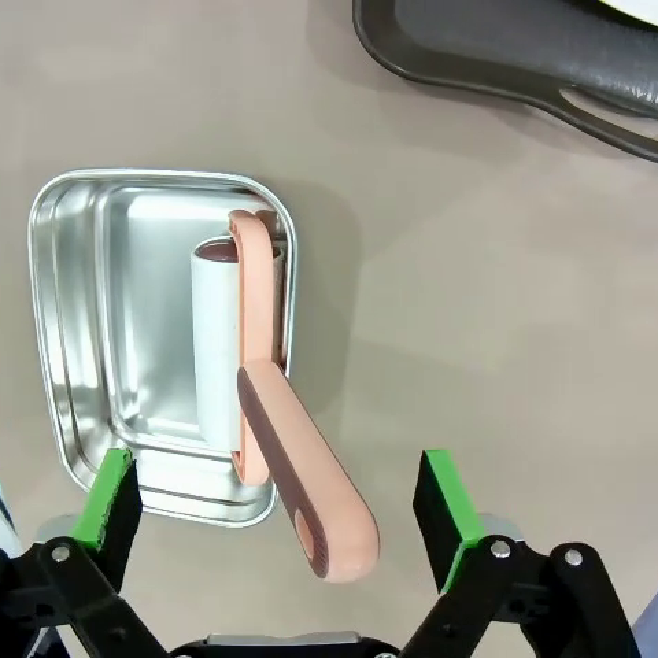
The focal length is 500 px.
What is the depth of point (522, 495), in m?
0.29
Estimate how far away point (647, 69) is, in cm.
18.6
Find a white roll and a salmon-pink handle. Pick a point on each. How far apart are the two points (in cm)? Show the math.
White roll: at (215, 343), depth: about 22.9 cm
Salmon-pink handle: at (295, 466), depth: about 14.7 cm
Offset across the image: about 5.1 cm
Depth offset = 22.9 - 14.7 = 8.2 cm
Total distance = sqrt(offset across the image^2 + depth offset^2) = sqrt(5.1^2 + 8.2^2) = 9.7 cm
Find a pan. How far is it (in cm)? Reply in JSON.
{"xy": [81, 343], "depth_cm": 26.7}
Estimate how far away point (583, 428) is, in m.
0.27
